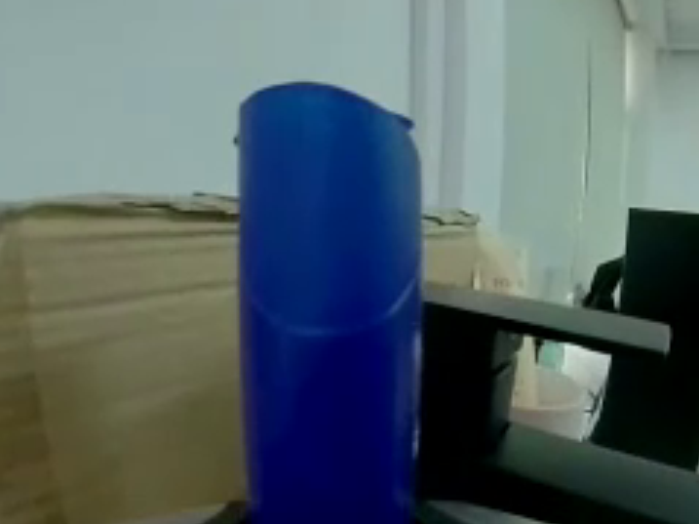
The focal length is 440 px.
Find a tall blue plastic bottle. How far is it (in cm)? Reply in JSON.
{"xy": [326, 162], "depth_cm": 7.4}
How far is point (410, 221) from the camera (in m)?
0.081
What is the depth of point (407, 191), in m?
0.080
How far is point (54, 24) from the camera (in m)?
0.138
